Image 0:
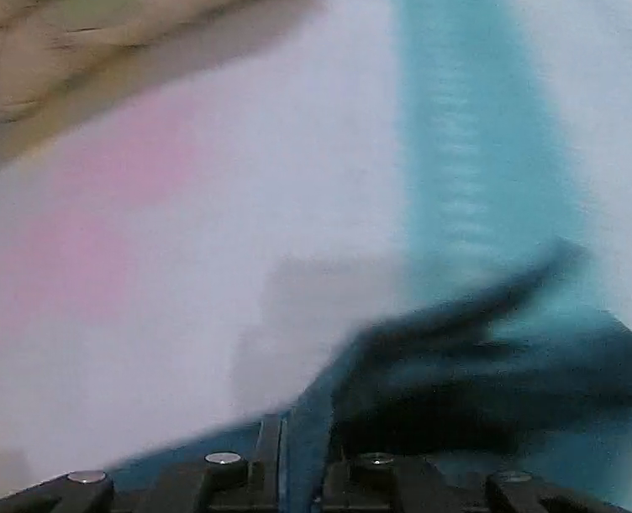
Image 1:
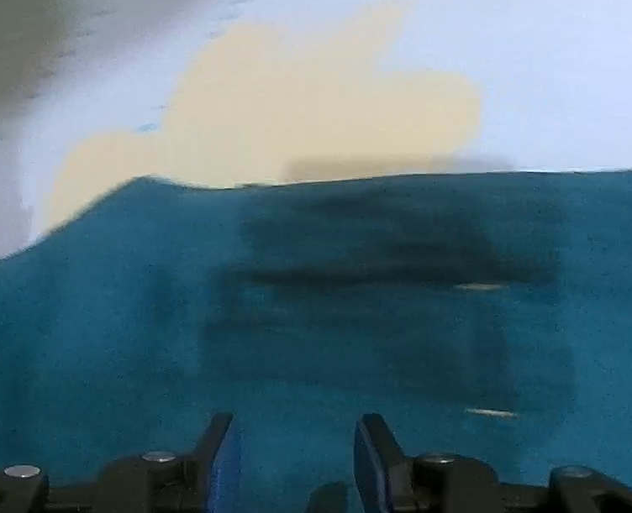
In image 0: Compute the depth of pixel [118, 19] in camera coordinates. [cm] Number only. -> 68.0
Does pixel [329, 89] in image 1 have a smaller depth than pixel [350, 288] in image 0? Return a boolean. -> True
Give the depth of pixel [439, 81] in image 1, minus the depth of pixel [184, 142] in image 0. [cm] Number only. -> -29.4
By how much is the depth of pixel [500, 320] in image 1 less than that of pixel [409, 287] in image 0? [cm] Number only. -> 16.6
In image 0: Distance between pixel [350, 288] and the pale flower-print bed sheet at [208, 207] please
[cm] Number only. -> 16.4
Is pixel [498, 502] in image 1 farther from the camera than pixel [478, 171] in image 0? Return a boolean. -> False
